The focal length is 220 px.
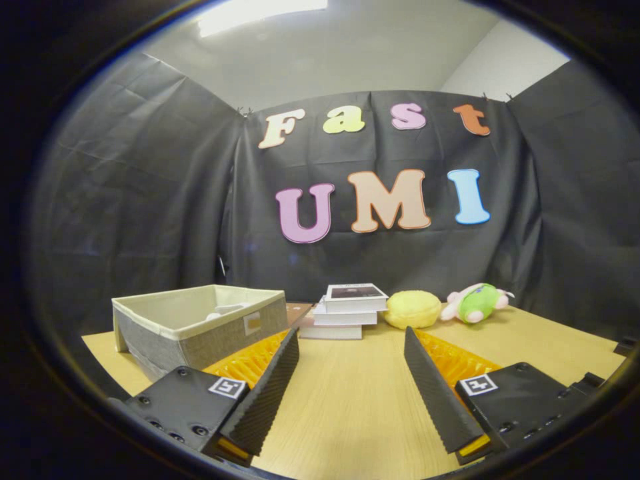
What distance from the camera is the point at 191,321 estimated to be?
1.188ft

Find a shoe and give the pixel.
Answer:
[226, 310]

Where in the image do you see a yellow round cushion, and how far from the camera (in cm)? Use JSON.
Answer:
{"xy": [414, 309], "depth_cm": 49.9}

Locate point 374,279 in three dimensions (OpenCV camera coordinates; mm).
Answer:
(242, 206, 947)

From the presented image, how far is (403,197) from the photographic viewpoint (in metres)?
0.925

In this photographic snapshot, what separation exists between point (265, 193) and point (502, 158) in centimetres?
129.3

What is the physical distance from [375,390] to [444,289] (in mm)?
752

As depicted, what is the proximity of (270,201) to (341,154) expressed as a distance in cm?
45.2

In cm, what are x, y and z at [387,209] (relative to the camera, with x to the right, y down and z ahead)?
(29.8, -16.0, 94.3)

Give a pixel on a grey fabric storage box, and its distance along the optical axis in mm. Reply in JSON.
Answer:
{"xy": [204, 328], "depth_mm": 192}

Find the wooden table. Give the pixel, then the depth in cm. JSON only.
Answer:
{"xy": [351, 400], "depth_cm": 23.6}

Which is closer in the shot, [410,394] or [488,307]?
[410,394]

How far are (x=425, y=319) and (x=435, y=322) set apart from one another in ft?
0.245

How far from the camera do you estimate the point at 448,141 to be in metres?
0.862

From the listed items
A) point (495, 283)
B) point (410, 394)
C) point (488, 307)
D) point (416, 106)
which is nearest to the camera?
point (410, 394)

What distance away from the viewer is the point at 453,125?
0.853 meters

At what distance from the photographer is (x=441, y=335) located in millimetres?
429

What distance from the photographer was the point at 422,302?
51.1cm

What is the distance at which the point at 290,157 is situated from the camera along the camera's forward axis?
1.096 metres

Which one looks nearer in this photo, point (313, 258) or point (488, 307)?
point (488, 307)

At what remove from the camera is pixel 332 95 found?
106.4 centimetres
